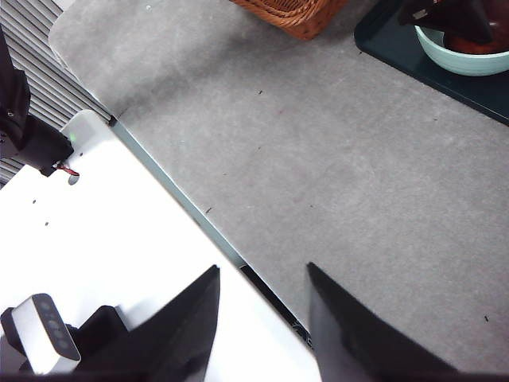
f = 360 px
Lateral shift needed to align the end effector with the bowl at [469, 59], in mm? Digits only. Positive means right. +172
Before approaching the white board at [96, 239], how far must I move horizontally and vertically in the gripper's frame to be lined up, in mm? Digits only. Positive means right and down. (-201, +143)
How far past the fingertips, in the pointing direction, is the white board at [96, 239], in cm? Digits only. 28.5
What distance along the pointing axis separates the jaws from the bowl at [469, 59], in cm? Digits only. 21.2
